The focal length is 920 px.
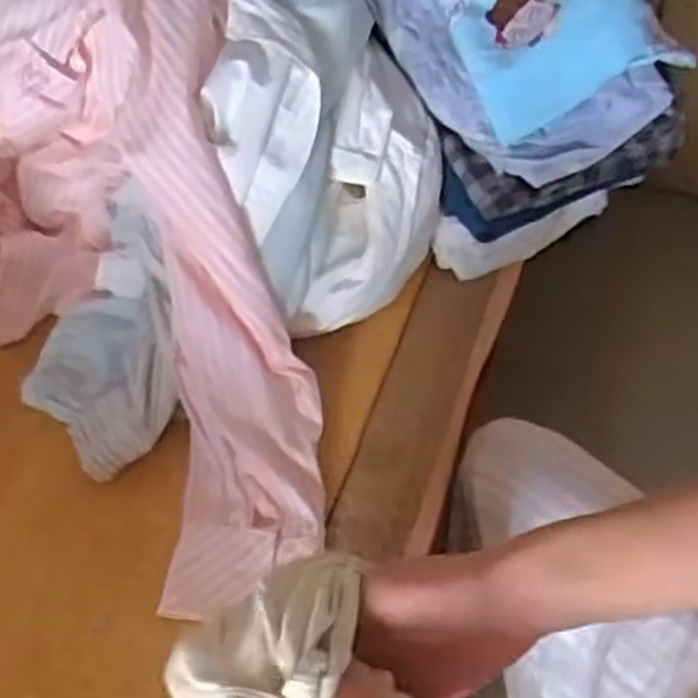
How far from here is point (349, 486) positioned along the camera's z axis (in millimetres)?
650

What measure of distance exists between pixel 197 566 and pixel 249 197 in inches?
10.21

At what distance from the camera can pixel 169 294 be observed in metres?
0.678

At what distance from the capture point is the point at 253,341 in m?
0.673

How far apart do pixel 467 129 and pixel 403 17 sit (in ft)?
0.340

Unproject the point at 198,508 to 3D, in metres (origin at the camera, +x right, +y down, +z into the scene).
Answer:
(-0.105, 0.112, 0.643)

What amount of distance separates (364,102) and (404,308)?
0.539ft

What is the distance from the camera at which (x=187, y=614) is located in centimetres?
61.1

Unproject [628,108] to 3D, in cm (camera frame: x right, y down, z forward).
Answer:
(20.1, -17.2, 66.2)

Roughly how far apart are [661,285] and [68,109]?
37.94 inches

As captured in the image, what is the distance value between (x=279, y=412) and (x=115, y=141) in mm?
226

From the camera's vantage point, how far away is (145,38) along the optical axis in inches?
26.41

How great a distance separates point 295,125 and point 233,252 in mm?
99

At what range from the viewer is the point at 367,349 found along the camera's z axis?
73.3cm

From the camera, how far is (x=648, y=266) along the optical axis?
1.366 meters

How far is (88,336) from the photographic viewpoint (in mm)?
729

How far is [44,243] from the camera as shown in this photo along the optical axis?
77.7 centimetres

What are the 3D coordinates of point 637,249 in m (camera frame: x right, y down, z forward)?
(0.429, -0.146, 1.357)

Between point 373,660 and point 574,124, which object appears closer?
point 373,660

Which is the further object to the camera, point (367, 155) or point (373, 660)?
point (367, 155)
